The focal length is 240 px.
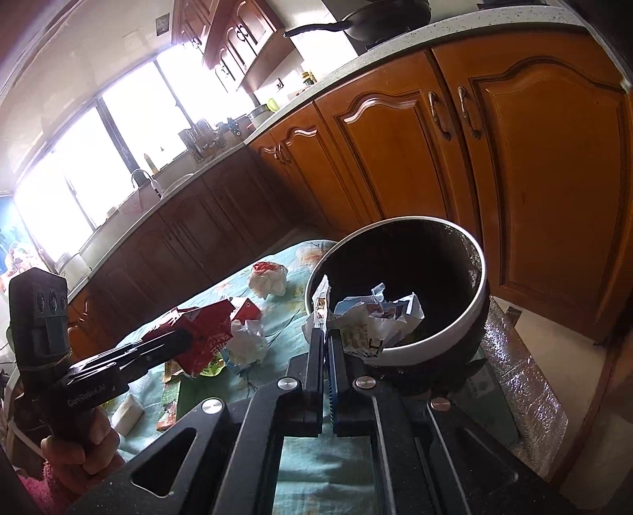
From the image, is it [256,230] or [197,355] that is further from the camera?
[256,230]

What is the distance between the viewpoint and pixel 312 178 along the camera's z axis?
1028 mm

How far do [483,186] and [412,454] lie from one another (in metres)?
0.562

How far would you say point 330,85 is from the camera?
21.29 inches

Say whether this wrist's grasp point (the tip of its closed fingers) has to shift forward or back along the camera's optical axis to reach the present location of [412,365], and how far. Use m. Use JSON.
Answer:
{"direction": "forward", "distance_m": 0.053}

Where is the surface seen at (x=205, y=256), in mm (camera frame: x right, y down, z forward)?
(-745, -98, 1438)

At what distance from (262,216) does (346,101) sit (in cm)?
108.7

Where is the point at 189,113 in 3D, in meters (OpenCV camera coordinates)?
(-1.118, -1.332, 1.520)

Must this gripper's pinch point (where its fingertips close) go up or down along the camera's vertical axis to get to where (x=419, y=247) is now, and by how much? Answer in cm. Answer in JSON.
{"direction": "up", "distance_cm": 6.8}

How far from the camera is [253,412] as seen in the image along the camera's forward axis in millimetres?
62

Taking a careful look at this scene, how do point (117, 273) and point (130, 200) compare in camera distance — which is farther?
point (130, 200)

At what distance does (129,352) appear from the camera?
12.1cm

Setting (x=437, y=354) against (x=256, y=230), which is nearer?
(x=437, y=354)

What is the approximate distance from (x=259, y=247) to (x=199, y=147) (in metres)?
0.890

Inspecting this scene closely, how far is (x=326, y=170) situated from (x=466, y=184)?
22.22 inches

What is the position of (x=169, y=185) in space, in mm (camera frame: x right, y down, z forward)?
(-1145, -642, 1493)

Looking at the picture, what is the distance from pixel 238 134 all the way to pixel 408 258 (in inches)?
67.86

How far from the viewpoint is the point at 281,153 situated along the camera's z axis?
3.503ft

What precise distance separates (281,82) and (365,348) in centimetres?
197.2

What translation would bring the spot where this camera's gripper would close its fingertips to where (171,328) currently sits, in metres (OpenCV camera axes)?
(-0.115, 0.007, 0.027)

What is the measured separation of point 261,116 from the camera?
52.20 inches

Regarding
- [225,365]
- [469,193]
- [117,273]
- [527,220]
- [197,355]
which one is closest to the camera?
[197,355]

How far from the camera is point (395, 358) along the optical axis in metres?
0.180

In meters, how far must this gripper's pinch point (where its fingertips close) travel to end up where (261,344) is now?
0.157

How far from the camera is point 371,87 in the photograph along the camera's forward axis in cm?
45.7

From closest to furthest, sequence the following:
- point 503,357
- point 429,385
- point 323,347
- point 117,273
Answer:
point 323,347, point 429,385, point 503,357, point 117,273

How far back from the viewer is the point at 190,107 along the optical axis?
4.943 ft
